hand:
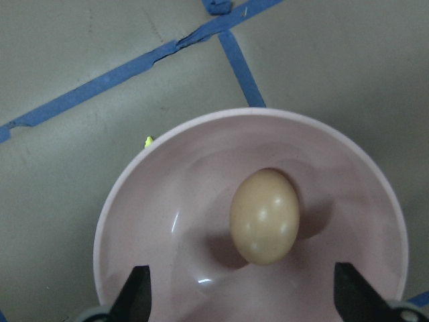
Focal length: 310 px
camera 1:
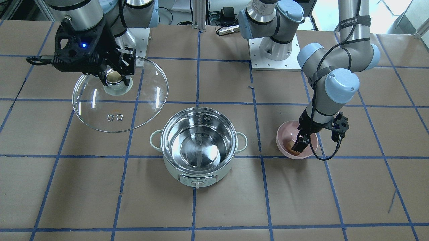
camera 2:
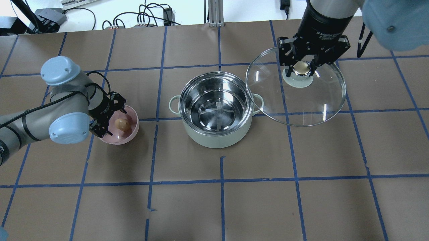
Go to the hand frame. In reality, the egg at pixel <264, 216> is 4 cm wide.
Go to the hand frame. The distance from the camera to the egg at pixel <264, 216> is 17 cm.
